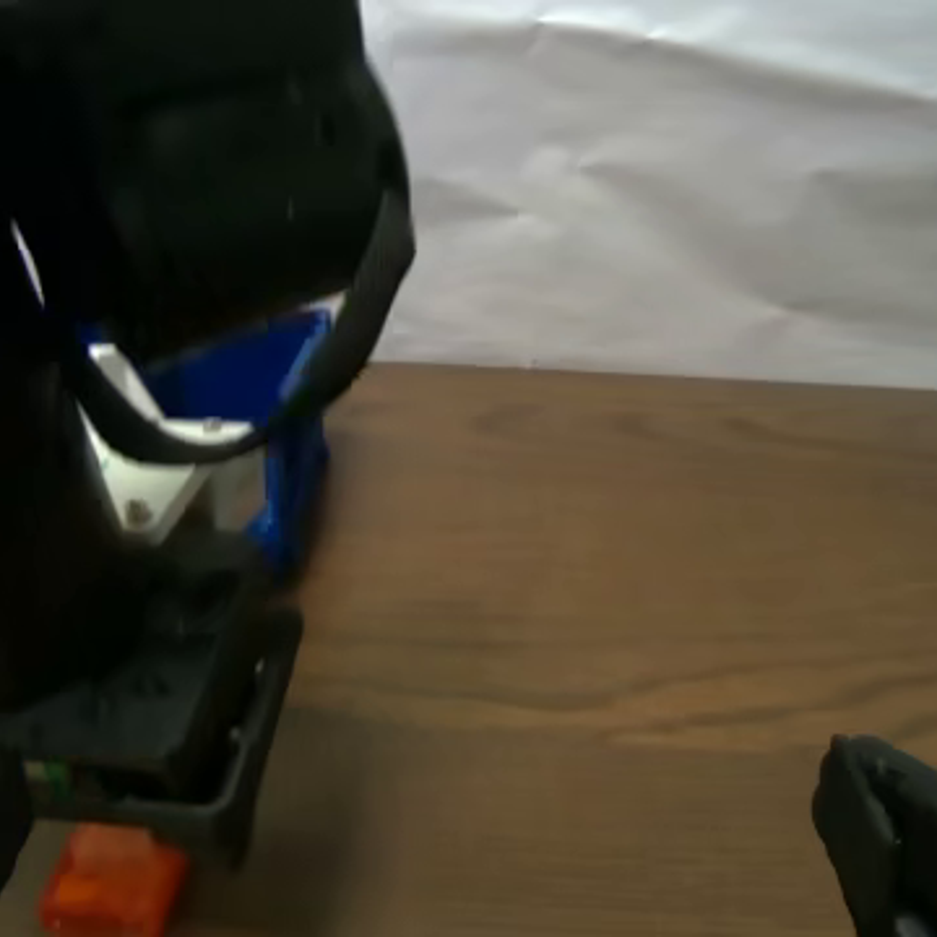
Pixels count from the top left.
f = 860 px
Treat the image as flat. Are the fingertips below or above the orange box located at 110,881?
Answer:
In the image, the fingertips are above the orange box located at 110,881.
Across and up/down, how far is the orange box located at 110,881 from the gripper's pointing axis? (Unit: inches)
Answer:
The gripper should go 3.8 inches left and 5.8 inches down.
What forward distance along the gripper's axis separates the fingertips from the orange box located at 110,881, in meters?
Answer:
About 0.087 meters.
